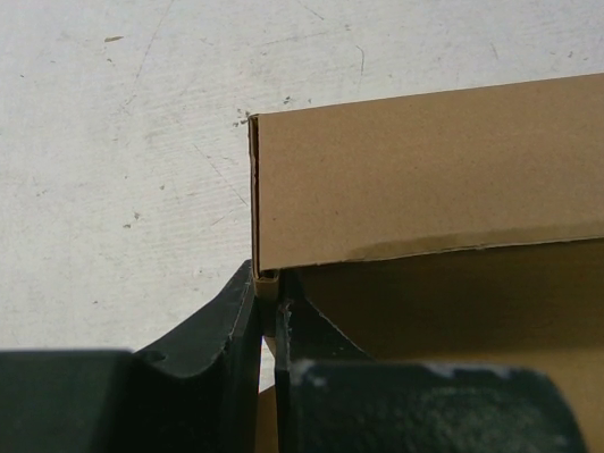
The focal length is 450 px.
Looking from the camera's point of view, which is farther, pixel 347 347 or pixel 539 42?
pixel 539 42

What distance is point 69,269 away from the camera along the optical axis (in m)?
0.219

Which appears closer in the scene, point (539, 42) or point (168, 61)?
point (539, 42)

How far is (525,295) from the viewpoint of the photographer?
0.577 ft

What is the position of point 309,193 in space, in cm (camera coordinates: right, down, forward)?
(0.2, -0.9, 11.8)

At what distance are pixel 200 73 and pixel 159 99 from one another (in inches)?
1.10

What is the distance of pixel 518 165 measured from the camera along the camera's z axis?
0.371 ft

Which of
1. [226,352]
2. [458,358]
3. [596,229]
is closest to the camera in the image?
[226,352]

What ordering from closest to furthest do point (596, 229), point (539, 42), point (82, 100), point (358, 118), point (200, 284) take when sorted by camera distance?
point (596, 229) < point (358, 118) < point (200, 284) < point (539, 42) < point (82, 100)

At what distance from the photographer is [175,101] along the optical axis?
250mm

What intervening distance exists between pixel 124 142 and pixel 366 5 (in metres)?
0.159

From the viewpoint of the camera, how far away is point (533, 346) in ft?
0.569

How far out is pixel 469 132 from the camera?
120mm

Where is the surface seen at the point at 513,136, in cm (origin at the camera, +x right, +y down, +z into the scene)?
(5.5, -2.3, 11.7)

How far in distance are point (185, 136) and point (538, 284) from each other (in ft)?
0.598

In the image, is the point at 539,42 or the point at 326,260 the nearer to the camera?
the point at 326,260

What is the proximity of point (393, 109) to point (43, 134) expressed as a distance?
0.220 m

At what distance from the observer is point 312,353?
0.077m

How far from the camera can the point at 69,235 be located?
0.226 m

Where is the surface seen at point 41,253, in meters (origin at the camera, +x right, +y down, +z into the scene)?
(-0.135, 0.014, 0.224)

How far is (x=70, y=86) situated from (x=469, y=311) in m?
0.254

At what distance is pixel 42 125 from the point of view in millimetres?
257

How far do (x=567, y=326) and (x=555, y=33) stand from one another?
154mm
